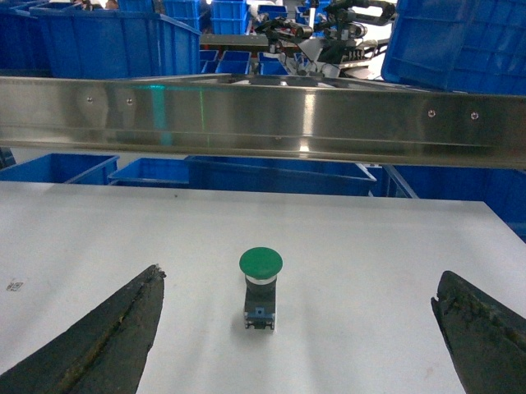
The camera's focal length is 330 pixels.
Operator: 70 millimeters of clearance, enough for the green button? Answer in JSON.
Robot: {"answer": true}
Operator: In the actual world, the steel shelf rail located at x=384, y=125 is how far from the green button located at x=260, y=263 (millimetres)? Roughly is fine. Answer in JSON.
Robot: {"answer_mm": 273}
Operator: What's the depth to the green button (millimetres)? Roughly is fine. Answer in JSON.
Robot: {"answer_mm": 290}
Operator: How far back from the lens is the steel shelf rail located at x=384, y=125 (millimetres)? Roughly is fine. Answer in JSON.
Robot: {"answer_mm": 442}
